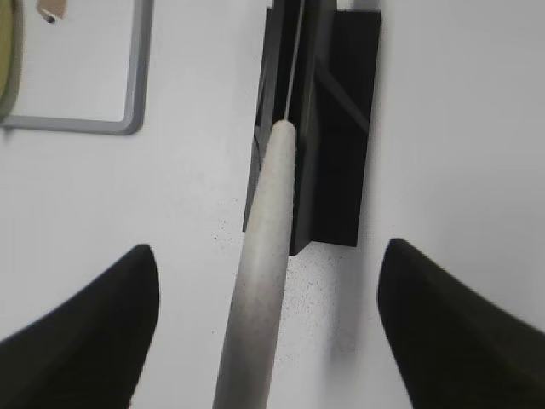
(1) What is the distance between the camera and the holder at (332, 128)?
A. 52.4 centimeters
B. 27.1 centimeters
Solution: B
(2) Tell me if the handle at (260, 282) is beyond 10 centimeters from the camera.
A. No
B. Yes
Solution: B
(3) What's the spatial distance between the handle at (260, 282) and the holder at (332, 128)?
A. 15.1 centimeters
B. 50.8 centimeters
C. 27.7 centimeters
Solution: A
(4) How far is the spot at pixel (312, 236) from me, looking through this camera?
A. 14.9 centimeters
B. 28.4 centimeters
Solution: B
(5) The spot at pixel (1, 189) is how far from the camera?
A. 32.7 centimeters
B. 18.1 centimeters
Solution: A
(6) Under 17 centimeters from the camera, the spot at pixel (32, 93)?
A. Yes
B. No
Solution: B
